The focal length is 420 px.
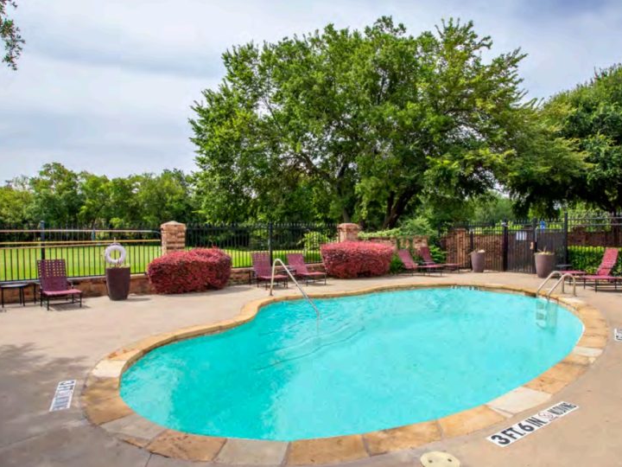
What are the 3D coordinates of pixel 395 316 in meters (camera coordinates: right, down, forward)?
(1.91, 1.85, 9.35)

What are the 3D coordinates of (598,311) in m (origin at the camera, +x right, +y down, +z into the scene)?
(5.43, 1.47, 7.55)

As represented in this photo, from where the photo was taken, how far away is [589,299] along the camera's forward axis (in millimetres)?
8960

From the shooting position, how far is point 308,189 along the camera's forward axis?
23329 mm

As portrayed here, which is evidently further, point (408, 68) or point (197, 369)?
point (408, 68)

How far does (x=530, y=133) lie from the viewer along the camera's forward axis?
18592 millimetres

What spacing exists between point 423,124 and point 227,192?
10.3 metres

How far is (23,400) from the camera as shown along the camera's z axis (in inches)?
167

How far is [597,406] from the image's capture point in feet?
11.9

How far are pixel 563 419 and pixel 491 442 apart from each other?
801mm

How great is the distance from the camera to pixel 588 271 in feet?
40.9

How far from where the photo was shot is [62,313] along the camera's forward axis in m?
8.59

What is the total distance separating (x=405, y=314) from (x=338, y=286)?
9.77ft

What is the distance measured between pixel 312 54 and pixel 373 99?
3.91 meters

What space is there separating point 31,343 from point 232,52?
19.1 metres

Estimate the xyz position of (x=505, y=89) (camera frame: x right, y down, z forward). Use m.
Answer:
(8.65, -6.38, 18.05)

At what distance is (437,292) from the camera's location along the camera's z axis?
38.7ft

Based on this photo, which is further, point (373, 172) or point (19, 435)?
point (373, 172)

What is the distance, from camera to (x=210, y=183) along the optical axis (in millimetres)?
21927

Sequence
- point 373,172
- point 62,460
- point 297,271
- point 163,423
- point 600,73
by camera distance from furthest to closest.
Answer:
point 600,73 → point 373,172 → point 297,271 → point 163,423 → point 62,460

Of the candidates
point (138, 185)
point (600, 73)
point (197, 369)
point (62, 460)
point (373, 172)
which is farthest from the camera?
point (138, 185)

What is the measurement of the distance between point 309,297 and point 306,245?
5.57 meters

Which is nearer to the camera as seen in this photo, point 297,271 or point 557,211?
point 297,271
